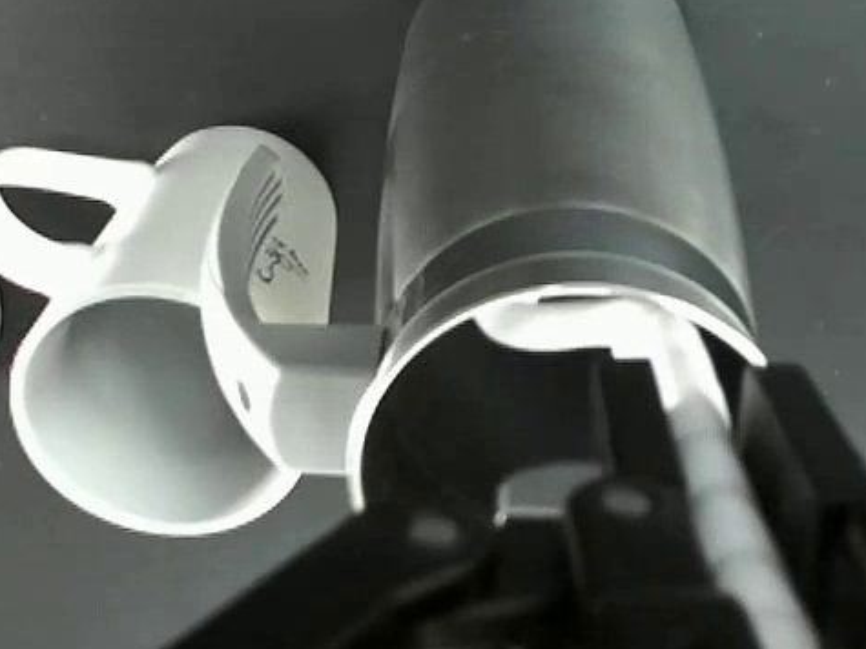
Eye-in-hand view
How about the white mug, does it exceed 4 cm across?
yes
